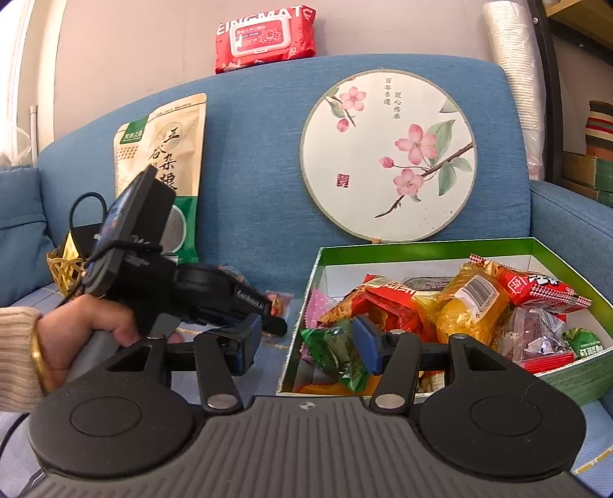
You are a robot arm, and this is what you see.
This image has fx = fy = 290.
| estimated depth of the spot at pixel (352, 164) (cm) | 30.9 |
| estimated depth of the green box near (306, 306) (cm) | 22.8 |
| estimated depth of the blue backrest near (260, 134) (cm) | 35.6 |
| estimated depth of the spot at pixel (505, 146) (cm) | 28.8 |
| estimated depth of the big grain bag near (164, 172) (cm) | 33.1 |
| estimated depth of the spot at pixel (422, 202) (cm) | 30.1 |
